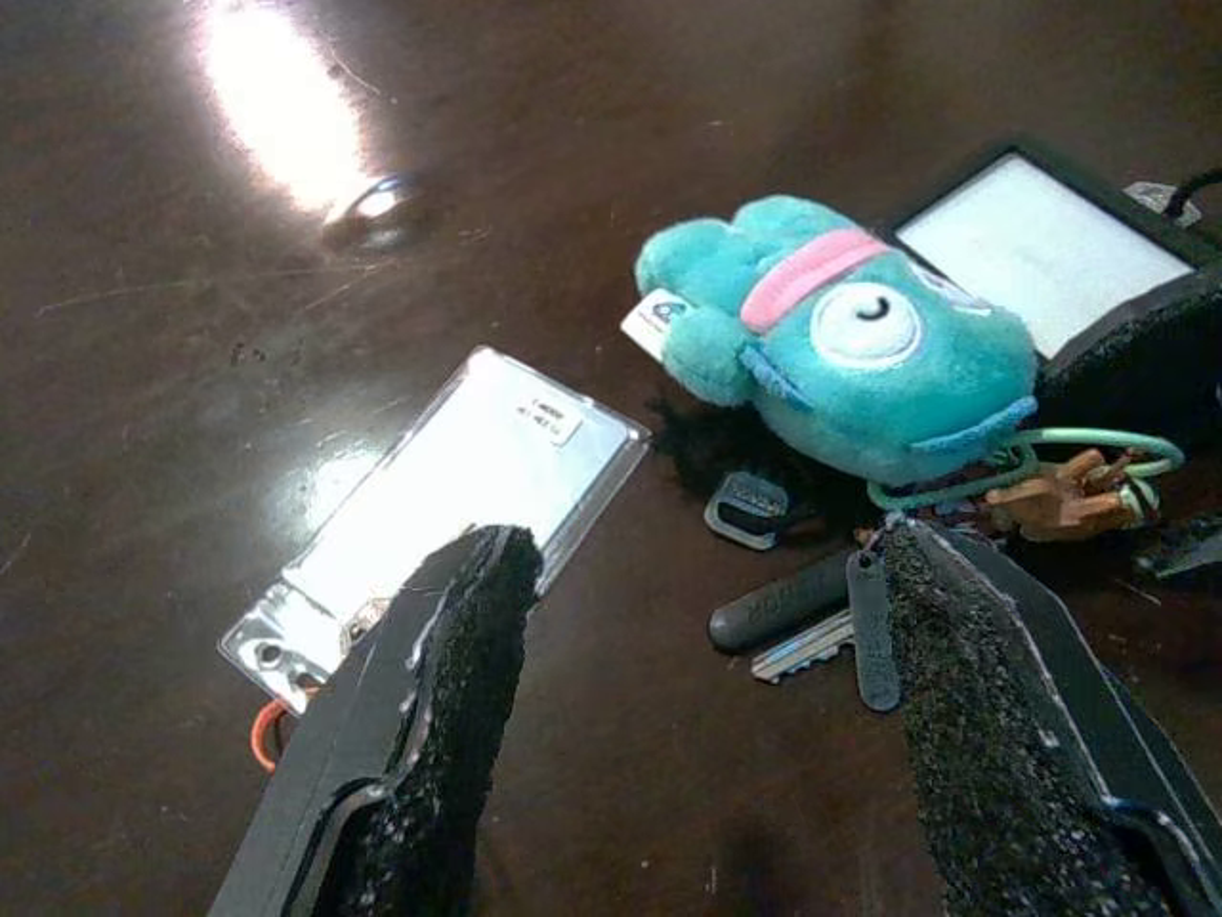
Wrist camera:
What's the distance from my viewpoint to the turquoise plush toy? about 0.173 m
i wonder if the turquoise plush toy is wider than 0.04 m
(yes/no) yes
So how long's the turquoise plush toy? about 0.104 m
